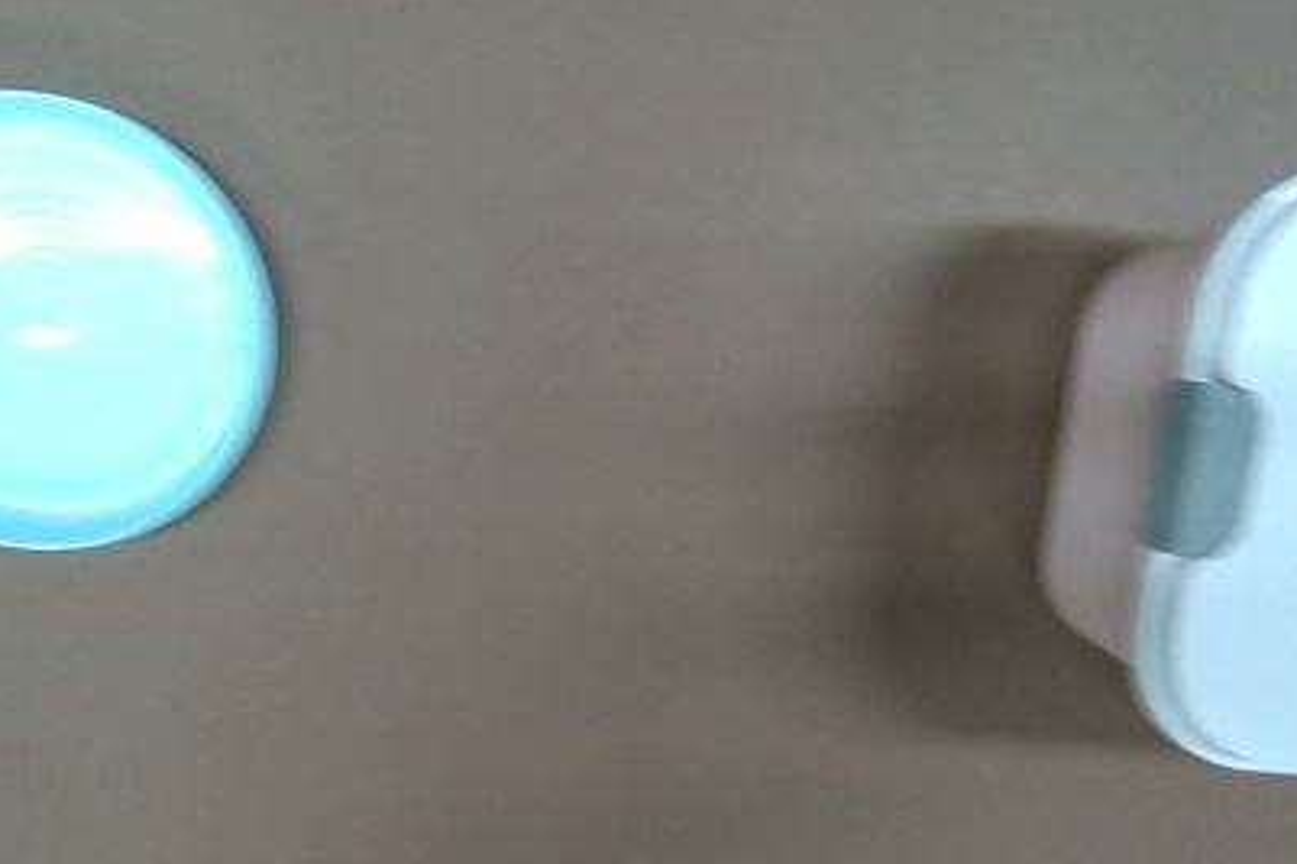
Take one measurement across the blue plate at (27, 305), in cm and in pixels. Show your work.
True size ~ 18.5 cm
Edge pixels: (25, 92), (25, 548)
Apparent size = 548 - 92 = 456 px
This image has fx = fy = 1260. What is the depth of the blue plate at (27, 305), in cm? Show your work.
Distance from the camera = focal length * true size / apparent size = 1260 * 18.5 / 456 = 51.1 cm
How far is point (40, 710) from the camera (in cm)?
56.0
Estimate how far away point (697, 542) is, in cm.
59.9
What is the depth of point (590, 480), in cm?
58.3
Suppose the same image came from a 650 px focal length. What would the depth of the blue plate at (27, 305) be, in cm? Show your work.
Distance from the camera = focal length * true size / apparent size = 650 * 18.5 / 456 = 26.4 cm
